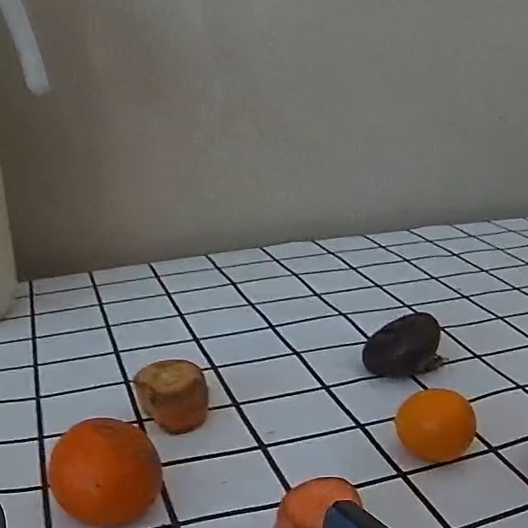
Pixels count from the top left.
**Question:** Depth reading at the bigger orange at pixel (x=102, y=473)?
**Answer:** 23.0 cm

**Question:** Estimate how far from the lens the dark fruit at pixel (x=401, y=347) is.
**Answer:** 31.9 cm

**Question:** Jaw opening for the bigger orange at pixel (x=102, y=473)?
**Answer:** 4.1 cm

